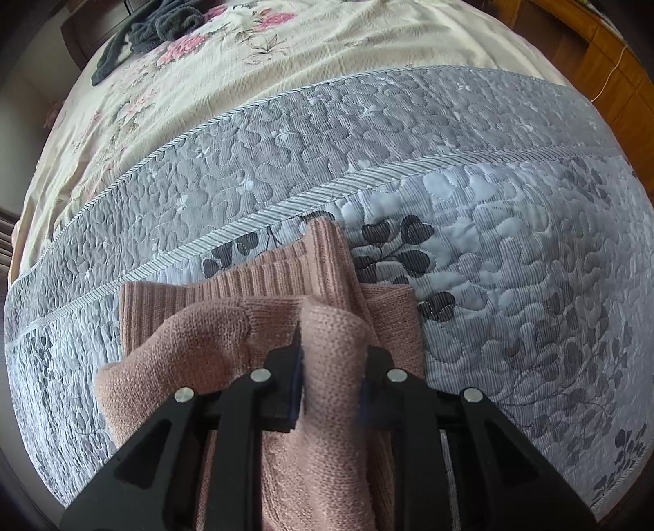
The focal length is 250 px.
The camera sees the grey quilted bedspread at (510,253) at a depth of 5.7 inches.
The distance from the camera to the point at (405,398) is 2.8 inches.
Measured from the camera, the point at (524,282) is 5.5 inches away.
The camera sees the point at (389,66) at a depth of 8.7 inches.
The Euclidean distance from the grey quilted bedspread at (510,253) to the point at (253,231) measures 7.9 inches.
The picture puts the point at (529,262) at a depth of 5.5 inches.
